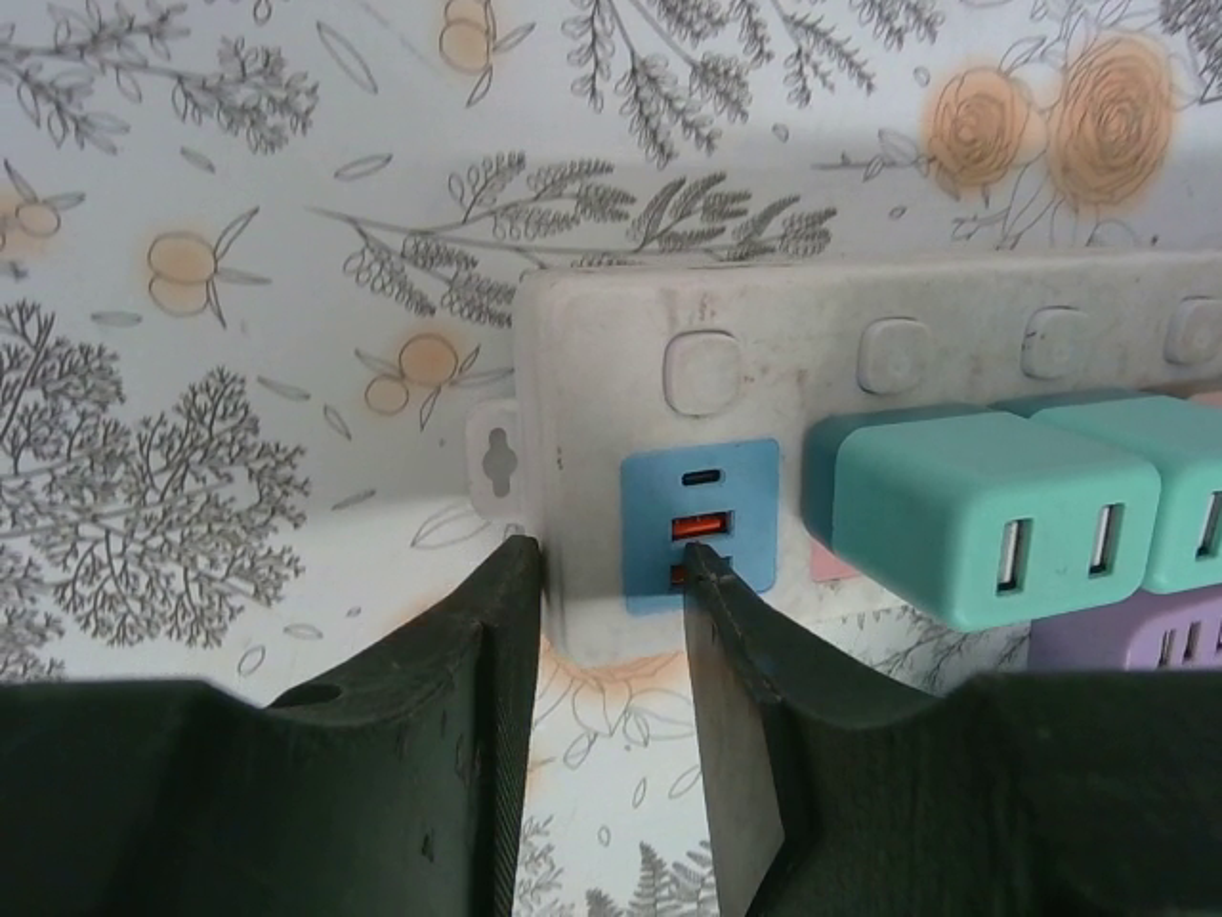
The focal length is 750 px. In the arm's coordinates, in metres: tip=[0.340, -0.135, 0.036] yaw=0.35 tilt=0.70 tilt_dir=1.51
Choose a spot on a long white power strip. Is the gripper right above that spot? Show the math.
Long white power strip: pixel (804, 314)
Spot straight below the gripper: (610, 554)
Offset right in the image ≈ 0.035 m
Offset up in the image ≈ 0.047 m
Image right, in the arm's axes = (cos(yaw), sin(yaw)) = (cos(0.35), sin(0.35)) = (0.939, 0.343)
Image up, in the arm's axes = (-sin(yaw), cos(yaw)) = (-0.343, 0.939)
Move = offset right · image right + offset up · image up = 0.035 · (0.939, 0.343) + 0.047 · (-0.343, 0.939) = (0.017, 0.056) m
New position = tip + move = (0.340, -0.135) + (0.017, 0.056) = (0.357, -0.079) m
Length of the move = √(0.017² + 0.056²) = 0.059 m
Lined up (within 0.02 m)? 0.059 ≥ 0.02, so no
